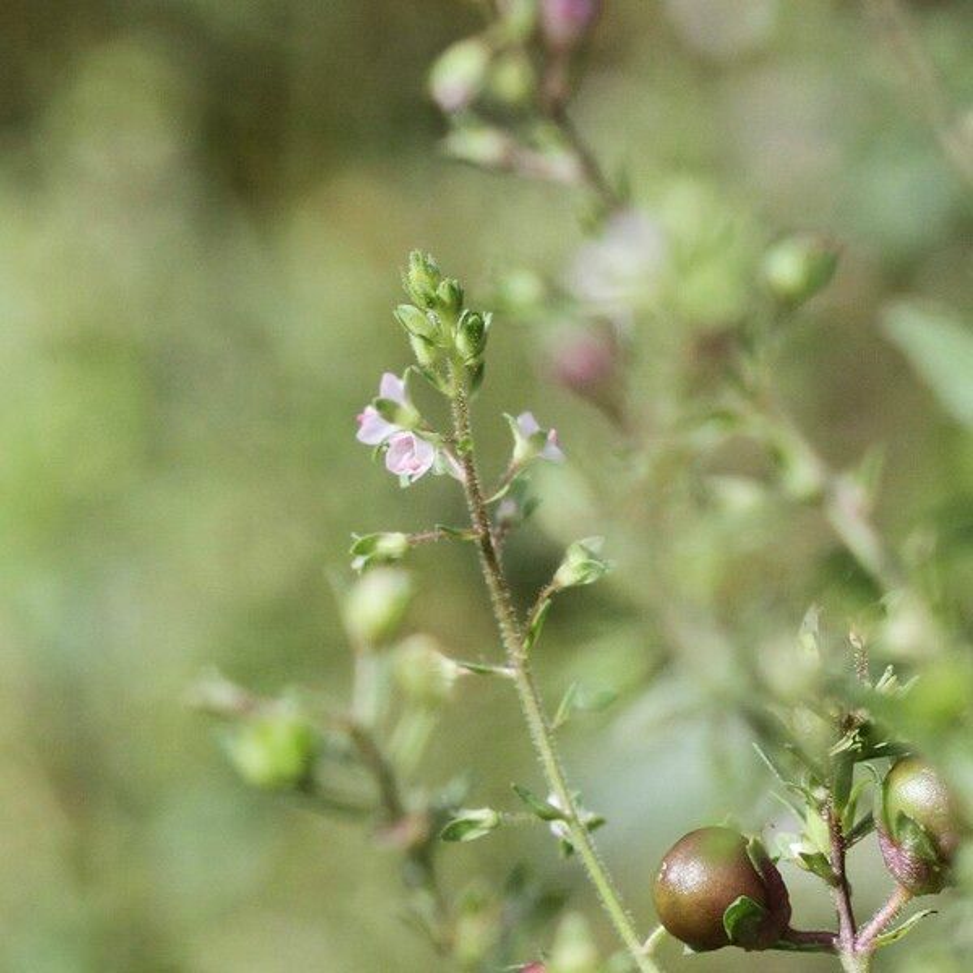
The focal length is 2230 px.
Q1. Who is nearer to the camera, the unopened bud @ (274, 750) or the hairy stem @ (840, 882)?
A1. hairy stem

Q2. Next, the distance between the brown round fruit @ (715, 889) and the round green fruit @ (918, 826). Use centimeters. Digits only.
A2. 1.1

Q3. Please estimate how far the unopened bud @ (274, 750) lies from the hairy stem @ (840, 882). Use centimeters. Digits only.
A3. 4.1

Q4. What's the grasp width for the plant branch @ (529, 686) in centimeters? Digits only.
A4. 0.1

